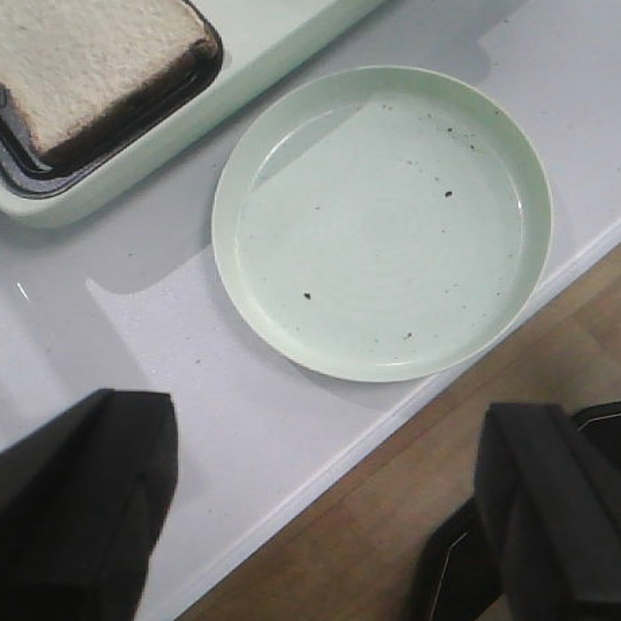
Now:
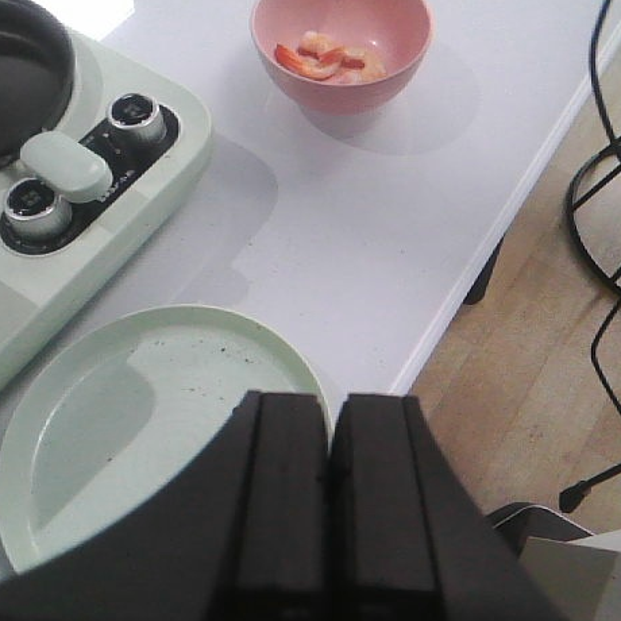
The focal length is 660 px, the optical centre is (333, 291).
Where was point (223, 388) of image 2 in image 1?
[441, 169]
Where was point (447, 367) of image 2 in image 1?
out of view
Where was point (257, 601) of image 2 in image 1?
moved
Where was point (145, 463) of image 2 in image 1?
[349, 221]
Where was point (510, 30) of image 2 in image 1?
out of view
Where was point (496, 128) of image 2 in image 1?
out of view
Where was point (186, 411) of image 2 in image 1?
[400, 182]
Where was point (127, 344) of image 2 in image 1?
[355, 101]
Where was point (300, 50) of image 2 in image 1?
out of view
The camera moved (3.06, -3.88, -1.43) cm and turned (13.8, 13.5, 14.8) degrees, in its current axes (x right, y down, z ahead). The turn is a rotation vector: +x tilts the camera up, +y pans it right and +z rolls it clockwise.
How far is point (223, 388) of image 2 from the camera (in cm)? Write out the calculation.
Match in image 1: (441, 169)
Lens distortion: small
With the camera's turn undone = (441, 169) rotated by (-13.8, -13.5, -14.8) degrees = (271, 326)
Shift in y = 326 - 388 = -62 px
Pixels from centre = 326 - 291 = 35 px
Depth = (focal length × move down - pixels from centre × move ahead) / shift = (660 × (-3.88) - 35 × (-1.43)) / (-62) = (-2560.8 - (-50.05)) / (-62) = -2510.75 / (-62) = 40.5 cm
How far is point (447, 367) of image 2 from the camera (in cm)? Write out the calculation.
Match in image 1: out of view, so can't triangulate
Depth by eye ≈ 127.4 cm
